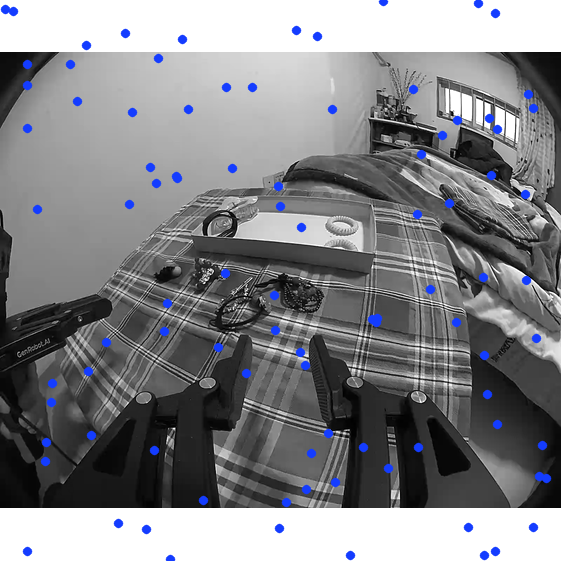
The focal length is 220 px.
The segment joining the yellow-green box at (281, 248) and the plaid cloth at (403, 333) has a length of 18.3 cm.
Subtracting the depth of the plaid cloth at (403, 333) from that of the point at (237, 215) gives 17.2 cm.
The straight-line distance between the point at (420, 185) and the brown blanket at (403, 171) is 7.8 cm.
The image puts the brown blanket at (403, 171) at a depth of 57.5 cm.
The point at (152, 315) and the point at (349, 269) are 27.0 cm apart.
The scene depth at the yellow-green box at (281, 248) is 28.2 cm.
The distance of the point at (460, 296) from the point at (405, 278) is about 8.9 cm.
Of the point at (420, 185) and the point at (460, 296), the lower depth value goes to the point at (460, 296).
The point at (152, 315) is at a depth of 25.6 cm.
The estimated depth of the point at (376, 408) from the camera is 6.0 cm.
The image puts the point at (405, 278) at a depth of 24.7 cm.
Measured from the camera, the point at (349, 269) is 26.9 cm away.
